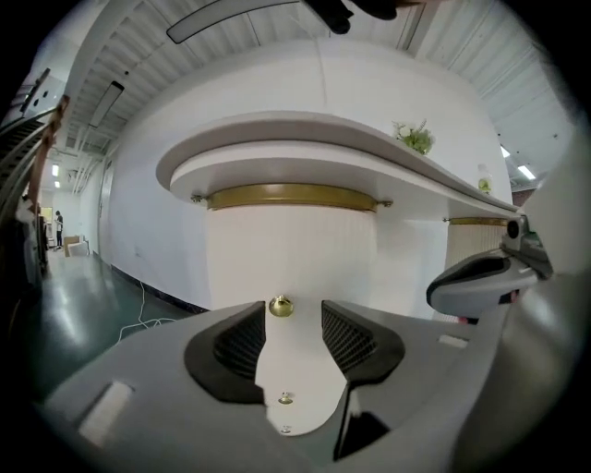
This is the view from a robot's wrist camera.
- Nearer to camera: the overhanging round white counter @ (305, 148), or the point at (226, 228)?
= overhanging round white counter @ (305, 148)
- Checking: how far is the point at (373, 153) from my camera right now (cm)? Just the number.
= 11.0
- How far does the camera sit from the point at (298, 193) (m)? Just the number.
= 0.155
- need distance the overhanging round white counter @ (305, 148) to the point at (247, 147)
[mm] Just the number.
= 47
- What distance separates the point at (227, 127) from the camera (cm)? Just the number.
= 8.1
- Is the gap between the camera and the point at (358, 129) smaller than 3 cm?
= No
